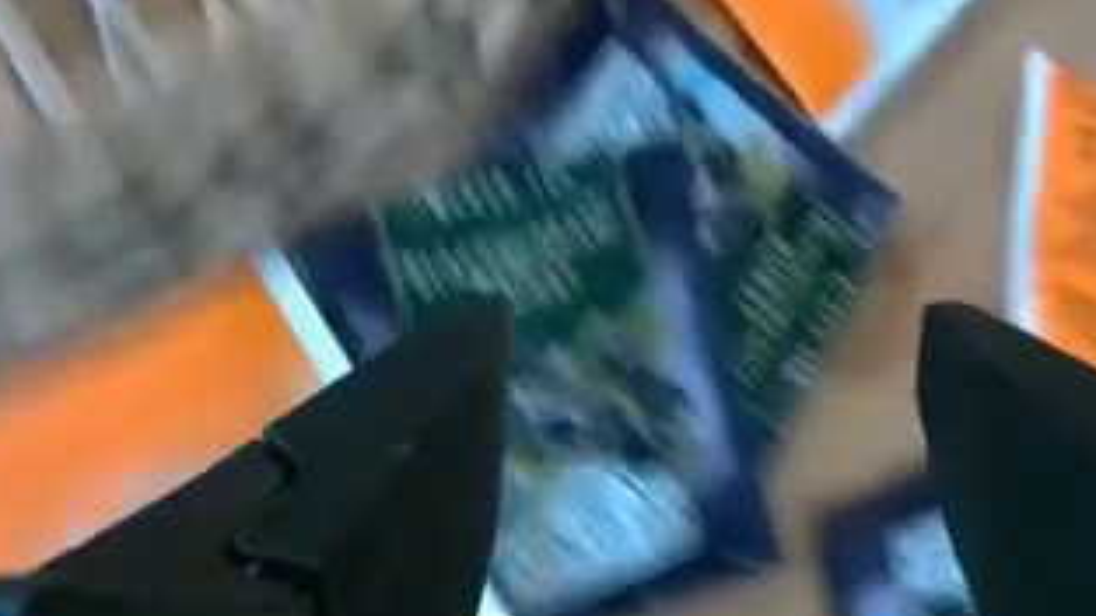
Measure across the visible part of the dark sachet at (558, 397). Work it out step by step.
Actual size ≈ 7.4 cm
Endpoints: (478, 168), (632, 607)
Size in the image = sqrt((632 - 478)^2 + (607 - 168)^2) = 465 px
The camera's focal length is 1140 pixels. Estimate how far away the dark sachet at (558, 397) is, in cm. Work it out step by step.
Depth = focal length * actual size / size in the image = 1140 * 7.4 / 465 = 18.1 cm
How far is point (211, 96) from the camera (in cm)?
16.6
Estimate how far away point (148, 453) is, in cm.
15.2
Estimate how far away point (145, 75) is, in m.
0.162
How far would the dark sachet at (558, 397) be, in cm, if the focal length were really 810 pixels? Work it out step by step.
Depth = focal length * actual size / size in the image = 810 * 7.4 / 465 = 12.9 cm
